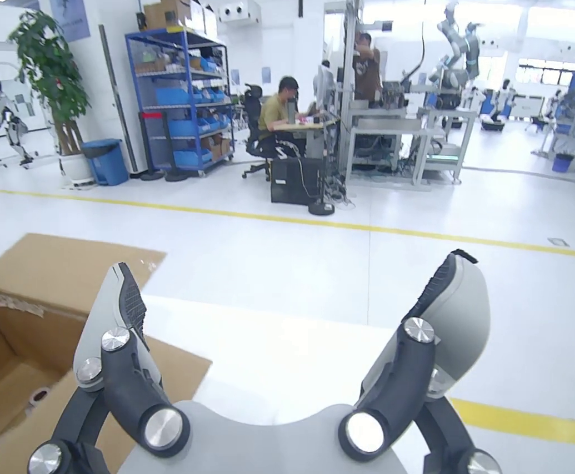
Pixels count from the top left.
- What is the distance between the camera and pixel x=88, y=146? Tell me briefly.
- Roughly 2.97m.
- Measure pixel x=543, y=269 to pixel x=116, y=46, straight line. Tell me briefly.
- approx 4.54m
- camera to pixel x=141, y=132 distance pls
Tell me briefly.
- The camera is 3.40m from pixel x=141, y=132.
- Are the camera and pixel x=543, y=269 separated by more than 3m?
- no
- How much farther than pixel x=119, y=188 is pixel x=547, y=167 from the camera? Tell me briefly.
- Something like 1.16m.
